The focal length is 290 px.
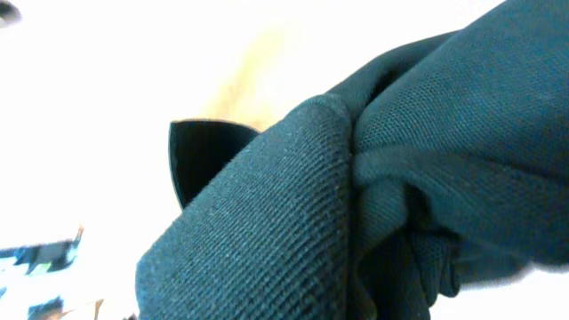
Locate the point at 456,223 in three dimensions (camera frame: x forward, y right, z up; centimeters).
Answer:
(7.0, 4.3, -1.6)

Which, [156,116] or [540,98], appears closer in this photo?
[540,98]

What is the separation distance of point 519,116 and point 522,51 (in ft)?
0.059

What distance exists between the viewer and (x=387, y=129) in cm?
7.7

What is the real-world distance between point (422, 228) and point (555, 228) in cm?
2.7

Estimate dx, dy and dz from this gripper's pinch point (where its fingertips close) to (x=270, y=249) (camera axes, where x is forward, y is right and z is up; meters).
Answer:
(-0.034, -0.002, 0.016)

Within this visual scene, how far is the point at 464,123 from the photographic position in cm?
7.2

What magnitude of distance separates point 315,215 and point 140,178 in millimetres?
616

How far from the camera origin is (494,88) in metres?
0.071

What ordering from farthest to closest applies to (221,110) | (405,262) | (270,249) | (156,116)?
1. (156,116)
2. (221,110)
3. (405,262)
4. (270,249)

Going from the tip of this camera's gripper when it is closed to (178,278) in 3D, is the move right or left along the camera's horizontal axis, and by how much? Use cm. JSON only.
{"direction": "left", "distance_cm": 2.2}

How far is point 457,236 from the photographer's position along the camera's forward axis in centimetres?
8.1

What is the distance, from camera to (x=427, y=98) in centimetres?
7.6

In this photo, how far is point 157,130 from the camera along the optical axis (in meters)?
0.575

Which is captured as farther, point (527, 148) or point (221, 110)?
point (221, 110)

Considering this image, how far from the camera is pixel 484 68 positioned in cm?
7.4

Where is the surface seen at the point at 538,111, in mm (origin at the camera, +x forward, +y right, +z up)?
(66, 60, 11)

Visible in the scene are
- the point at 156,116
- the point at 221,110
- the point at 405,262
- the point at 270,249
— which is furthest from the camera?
the point at 156,116

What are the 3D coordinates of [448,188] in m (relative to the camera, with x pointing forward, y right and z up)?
(0.066, 0.039, -0.007)

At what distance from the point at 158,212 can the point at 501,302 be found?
50.8 centimetres

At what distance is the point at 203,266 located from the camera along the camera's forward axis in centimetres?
6.2

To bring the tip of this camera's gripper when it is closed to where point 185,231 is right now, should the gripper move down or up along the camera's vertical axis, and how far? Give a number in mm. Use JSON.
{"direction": "up", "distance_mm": 17}

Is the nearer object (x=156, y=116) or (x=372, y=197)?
(x=372, y=197)

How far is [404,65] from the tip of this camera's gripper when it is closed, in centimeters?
8.0

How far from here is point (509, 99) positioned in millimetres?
69

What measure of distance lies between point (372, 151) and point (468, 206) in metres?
0.025
